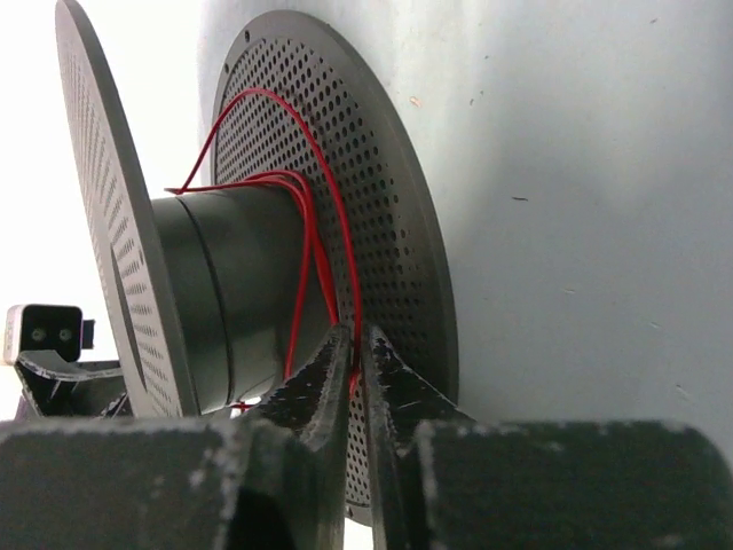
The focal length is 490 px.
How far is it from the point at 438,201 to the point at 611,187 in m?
0.045

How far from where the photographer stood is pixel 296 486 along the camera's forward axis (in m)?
0.047

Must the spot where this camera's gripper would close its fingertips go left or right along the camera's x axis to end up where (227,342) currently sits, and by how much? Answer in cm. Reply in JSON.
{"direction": "left", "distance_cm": 4.3}

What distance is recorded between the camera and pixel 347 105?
0.142 meters

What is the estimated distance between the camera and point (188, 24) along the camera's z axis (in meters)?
0.273

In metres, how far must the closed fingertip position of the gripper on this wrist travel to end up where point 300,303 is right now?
0.032

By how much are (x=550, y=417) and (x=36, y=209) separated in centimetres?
61.9

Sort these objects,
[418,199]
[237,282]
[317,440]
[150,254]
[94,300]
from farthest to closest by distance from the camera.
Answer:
[94,300]
[237,282]
[418,199]
[150,254]
[317,440]

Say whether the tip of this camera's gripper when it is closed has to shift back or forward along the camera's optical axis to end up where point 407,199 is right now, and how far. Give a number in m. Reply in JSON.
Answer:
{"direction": "back", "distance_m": 0.022}

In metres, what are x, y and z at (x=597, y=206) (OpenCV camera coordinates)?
(0.040, -0.012, 0.085)

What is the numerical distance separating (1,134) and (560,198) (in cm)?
62.3

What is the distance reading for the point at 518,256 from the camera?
0.337ft

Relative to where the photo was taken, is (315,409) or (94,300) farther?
(94,300)

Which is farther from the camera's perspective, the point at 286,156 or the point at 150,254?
the point at 286,156

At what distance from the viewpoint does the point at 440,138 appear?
0.381ft

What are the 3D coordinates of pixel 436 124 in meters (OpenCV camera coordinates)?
(0.016, -0.035, 0.116)

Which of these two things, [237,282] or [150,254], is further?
[237,282]

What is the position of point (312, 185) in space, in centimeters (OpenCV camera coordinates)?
(-1.9, -3.1, 17.2)

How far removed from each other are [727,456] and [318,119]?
0.134m

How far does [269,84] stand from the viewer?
0.619ft

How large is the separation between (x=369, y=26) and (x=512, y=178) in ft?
0.205

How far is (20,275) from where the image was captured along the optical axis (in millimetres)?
556

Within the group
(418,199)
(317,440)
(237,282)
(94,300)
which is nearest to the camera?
(317,440)

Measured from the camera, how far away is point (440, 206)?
0.121 m

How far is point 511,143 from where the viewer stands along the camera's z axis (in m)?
0.098

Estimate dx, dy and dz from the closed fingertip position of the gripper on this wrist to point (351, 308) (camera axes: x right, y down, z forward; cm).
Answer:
(-0.2, -0.7, 1.4)
